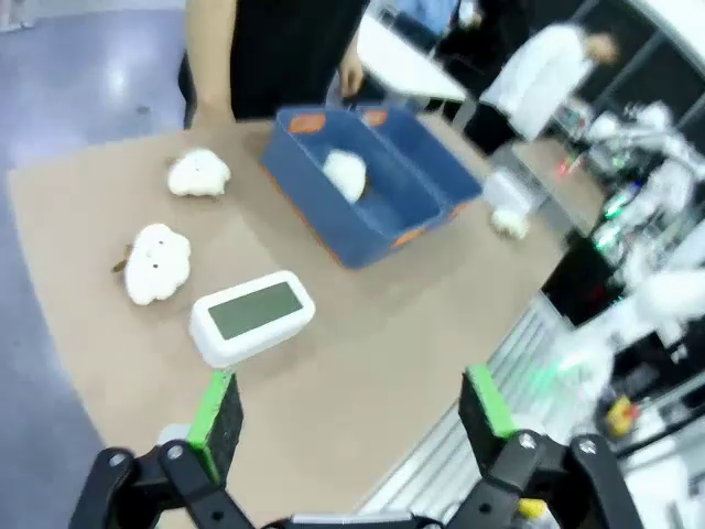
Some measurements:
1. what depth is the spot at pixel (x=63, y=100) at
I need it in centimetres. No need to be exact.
153 cm
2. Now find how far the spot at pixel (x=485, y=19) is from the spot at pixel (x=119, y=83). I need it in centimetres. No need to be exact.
277 cm
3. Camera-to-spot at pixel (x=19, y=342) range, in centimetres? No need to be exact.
95 cm
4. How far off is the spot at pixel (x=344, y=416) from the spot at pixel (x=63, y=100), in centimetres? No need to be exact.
210 cm
